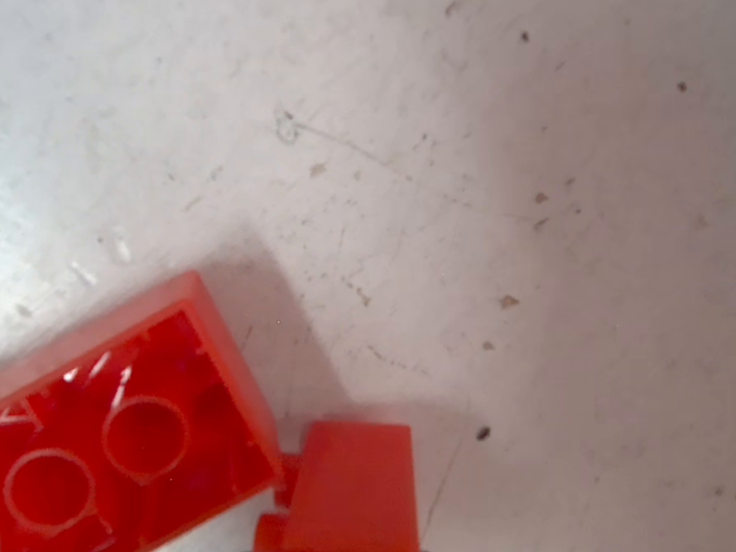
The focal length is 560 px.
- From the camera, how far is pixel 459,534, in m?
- About 0.128 m.
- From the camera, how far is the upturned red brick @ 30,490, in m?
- About 0.081 m.
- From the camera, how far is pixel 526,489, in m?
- About 0.129 m.
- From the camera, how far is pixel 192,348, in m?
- About 0.085 m.
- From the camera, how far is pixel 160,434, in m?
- About 0.085 m.
